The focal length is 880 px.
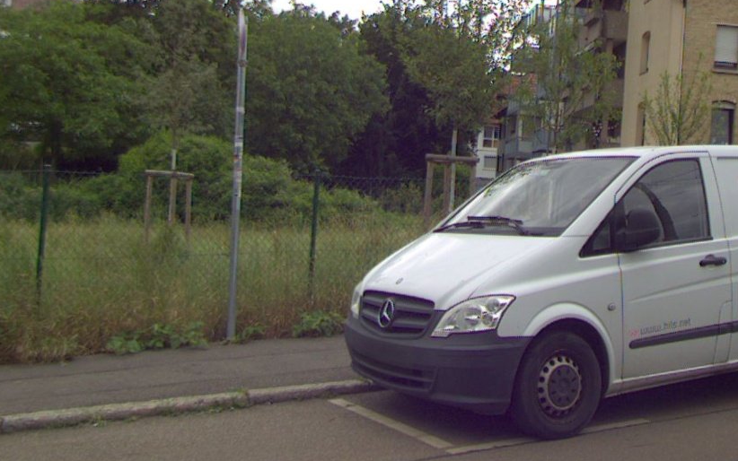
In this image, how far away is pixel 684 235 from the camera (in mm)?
6058

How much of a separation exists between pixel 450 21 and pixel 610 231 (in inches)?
263

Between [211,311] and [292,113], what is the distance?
4589 cm

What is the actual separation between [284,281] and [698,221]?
4.19 meters

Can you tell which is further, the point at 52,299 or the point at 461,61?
the point at 461,61

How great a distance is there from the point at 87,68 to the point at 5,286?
36402 mm

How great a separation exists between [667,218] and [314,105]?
44.8 metres

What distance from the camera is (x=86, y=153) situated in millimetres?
52642

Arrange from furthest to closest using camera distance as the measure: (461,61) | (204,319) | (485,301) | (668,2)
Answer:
(668,2) > (461,61) > (204,319) > (485,301)

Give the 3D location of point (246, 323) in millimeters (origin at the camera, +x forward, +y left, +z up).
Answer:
(8609, 1161, -846)

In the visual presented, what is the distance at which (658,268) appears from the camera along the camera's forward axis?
5.88 m

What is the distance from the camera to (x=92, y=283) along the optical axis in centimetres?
800

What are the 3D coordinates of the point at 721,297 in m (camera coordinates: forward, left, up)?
(6.17, -2.50, -0.45)

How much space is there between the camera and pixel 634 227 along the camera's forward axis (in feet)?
18.8

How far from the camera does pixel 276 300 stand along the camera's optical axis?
28.9 ft

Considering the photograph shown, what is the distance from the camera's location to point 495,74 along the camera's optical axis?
11750mm

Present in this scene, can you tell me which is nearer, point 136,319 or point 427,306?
point 427,306

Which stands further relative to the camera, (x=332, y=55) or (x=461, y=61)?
(x=332, y=55)

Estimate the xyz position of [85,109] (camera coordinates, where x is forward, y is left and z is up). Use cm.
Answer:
(4120, 1298, 536)

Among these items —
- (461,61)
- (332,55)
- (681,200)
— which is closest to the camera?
(681,200)

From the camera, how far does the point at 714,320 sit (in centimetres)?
611

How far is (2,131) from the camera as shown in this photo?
149ft

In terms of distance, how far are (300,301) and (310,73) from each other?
41521 mm
